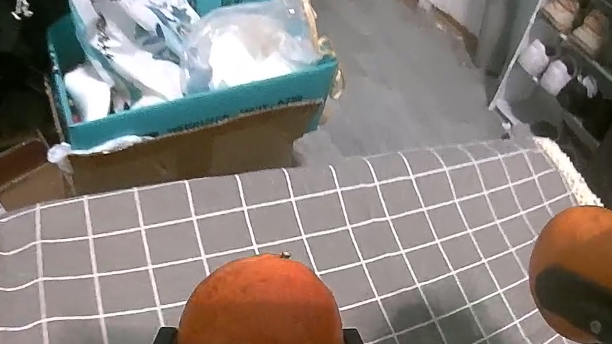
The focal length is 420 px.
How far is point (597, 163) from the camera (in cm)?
66.7
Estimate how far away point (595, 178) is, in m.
0.672
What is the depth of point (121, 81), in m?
0.487
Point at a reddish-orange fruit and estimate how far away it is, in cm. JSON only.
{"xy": [259, 328], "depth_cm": 9.6}
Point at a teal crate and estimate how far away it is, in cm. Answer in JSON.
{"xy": [207, 108], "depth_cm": 47.6}
